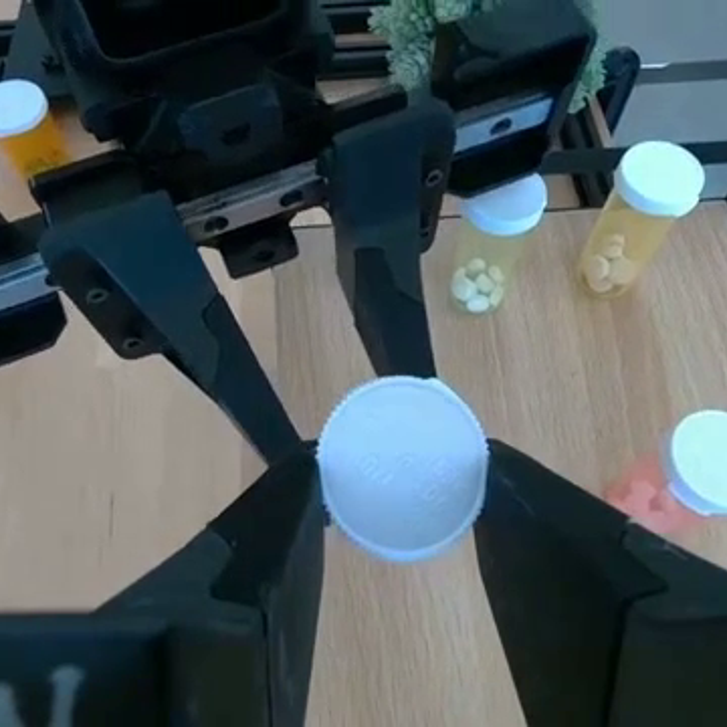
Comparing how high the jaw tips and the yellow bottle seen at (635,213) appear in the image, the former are lower.
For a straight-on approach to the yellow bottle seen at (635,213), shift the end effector 3.5 inches to the right and 1.0 inches up.
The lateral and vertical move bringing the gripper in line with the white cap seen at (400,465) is 0.1 inches to the left and 0.5 inches up.
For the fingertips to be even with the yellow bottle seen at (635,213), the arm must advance 5.0 inches.
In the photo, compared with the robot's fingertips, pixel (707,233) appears higher.
